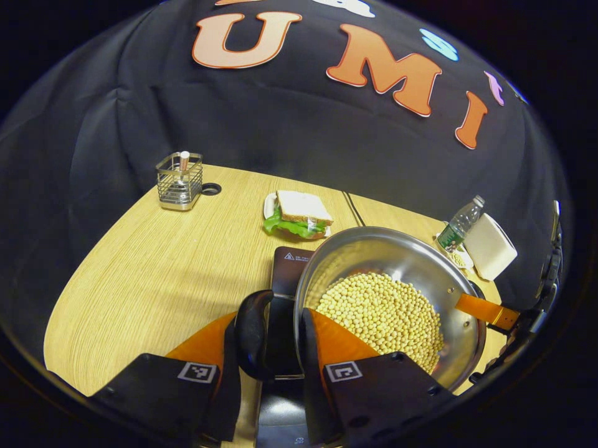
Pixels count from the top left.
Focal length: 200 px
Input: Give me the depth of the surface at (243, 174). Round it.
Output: 21 inches.
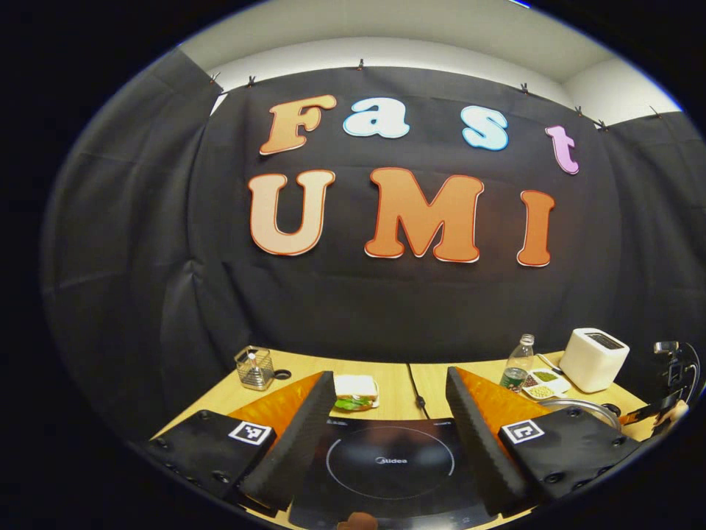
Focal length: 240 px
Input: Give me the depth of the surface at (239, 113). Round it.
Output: 31 inches.
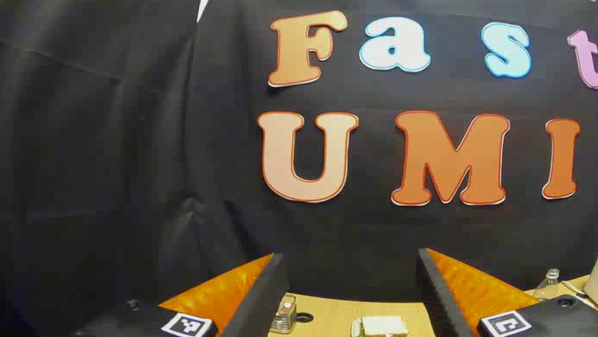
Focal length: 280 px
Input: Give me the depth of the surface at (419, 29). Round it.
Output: 31 inches.
